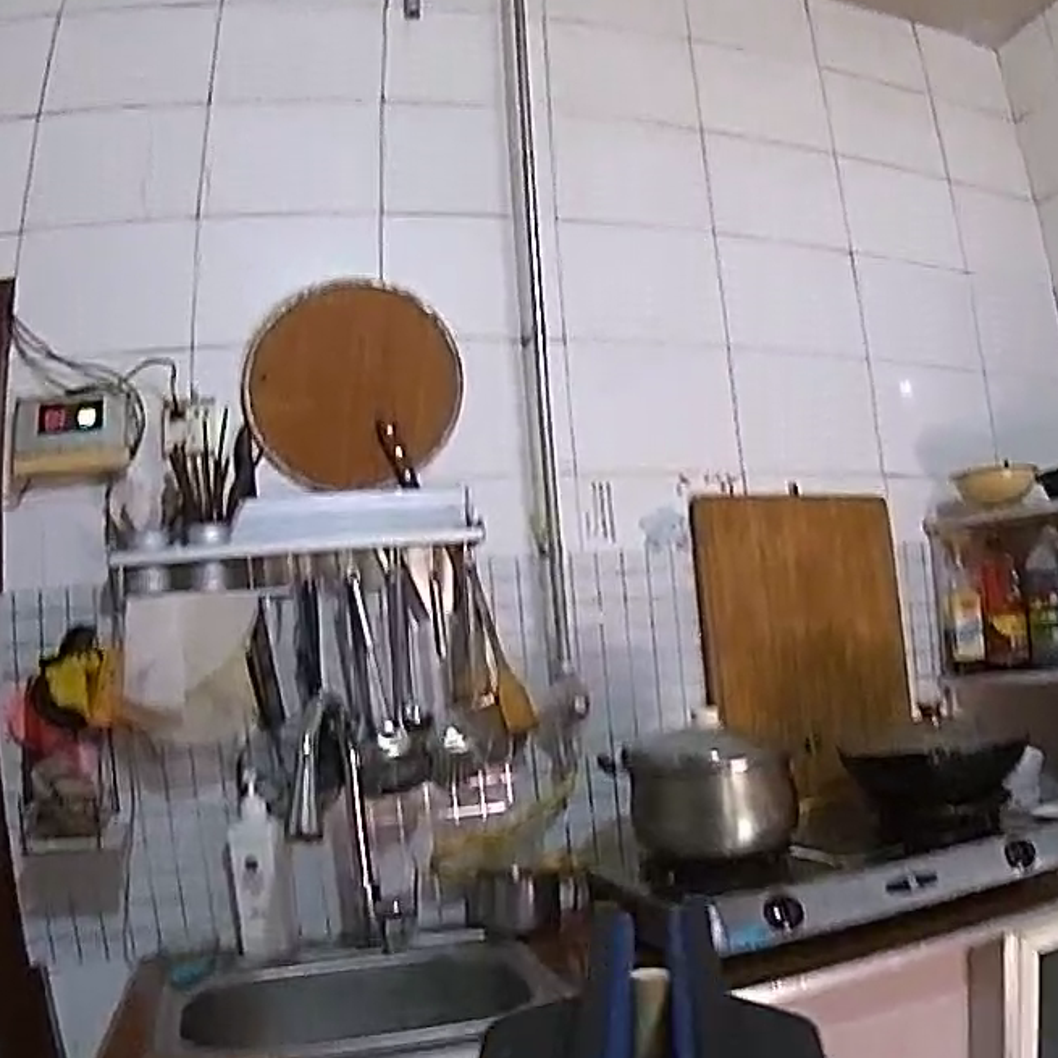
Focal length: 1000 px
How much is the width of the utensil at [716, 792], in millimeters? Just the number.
234

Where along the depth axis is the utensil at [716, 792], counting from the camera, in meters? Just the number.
1.349

